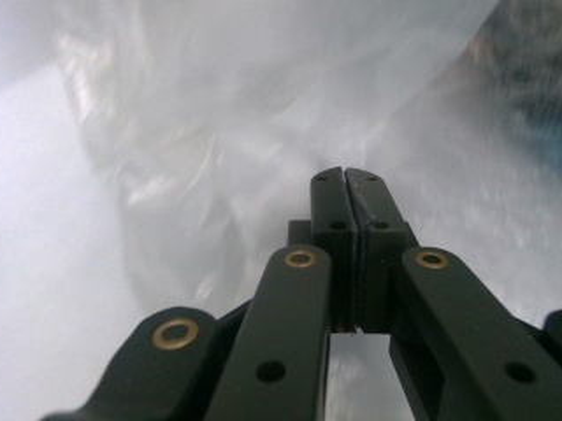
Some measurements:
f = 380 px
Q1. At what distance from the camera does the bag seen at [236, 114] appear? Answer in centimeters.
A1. 13.2 centimeters

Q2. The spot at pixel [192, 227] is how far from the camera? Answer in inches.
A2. 4.6 inches

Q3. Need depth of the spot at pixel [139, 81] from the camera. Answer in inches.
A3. 5.4 inches

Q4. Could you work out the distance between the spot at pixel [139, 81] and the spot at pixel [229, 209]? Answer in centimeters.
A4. 6.5 centimeters

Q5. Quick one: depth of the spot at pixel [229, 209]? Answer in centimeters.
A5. 10.6 centimeters

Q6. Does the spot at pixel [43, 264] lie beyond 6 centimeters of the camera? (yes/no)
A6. Yes

